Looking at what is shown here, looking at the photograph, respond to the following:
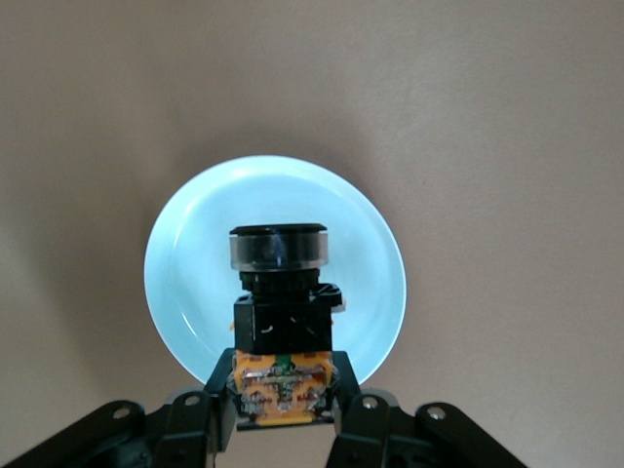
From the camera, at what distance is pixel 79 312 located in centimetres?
30.1

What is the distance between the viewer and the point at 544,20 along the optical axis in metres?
0.221

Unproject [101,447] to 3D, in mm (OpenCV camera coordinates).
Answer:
(-55, 54, 96)

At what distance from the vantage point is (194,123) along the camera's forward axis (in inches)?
10.16

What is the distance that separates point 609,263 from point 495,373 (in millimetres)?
107

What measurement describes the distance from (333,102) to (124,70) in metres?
0.146

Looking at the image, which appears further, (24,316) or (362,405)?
(24,316)

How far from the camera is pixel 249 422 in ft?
0.402

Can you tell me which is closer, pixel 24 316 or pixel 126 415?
pixel 126 415

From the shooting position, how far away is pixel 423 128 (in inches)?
9.54

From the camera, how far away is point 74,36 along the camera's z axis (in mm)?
255

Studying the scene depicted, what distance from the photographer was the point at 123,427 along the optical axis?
0.337 feet

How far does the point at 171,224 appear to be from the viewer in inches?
10.43

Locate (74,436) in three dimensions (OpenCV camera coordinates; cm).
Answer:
(-6.4, 5.3, 9.9)

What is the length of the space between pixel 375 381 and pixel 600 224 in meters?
0.187

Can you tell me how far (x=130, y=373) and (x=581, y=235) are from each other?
352mm

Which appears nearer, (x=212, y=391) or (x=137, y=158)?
(x=212, y=391)

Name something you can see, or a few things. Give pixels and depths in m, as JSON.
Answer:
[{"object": "blue plate", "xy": [185, 259], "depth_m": 0.275}, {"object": "switch", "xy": [282, 336], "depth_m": 0.123}]
